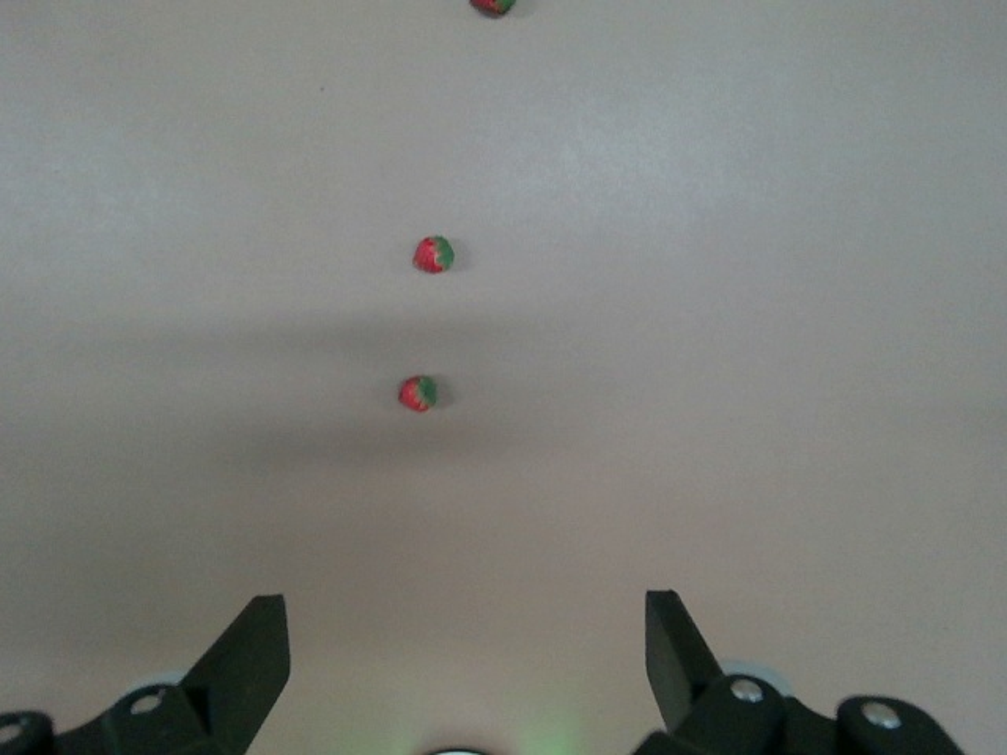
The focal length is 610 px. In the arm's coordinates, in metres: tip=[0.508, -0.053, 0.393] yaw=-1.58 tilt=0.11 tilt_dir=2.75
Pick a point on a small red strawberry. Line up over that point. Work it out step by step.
Small red strawberry: pixel (435, 255)
Where the gripper would land: (509, 347)
Offset right in the image ~ -0.063 m
Offset up in the image ~ 0.084 m
Image right, in the arm's axes = (cos(yaw), sin(yaw)) = (cos(-1.58), sin(-1.58)) = (-0.009, -1.000)
Image up, in the arm's axes = (-sin(yaw), cos(yaw)) = (1.000, -0.009)
Move = offset right * image right + offset up * image up = -0.063 * (-0.009, -1.000) + 0.084 * (1.000, -0.009) = (0.085, 0.062) m
New position = tip + move = (0.508, -0.053) + (0.085, 0.062) = (0.593, 0.009) m
Distance to move = sqrt(0.085**2 + 0.062**2) = 0.105 m
Lined up before the move (within 0.02 m)? 0.105 >= 0.02, so no
